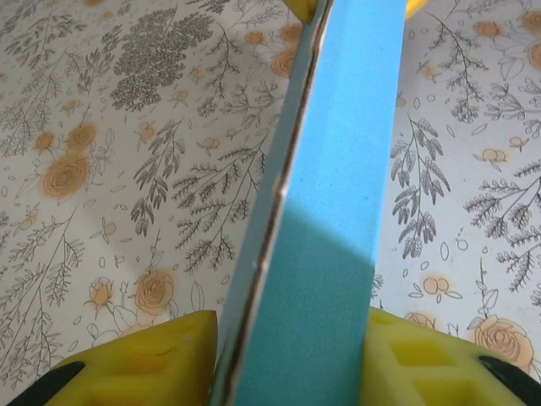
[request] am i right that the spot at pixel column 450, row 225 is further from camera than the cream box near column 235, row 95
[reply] The camera can't see the cream box from here.
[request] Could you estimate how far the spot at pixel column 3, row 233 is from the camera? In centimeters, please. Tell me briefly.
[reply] 26.0 cm.
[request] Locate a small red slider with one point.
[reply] I can't answer that: there isn't a small red slider in the photo.
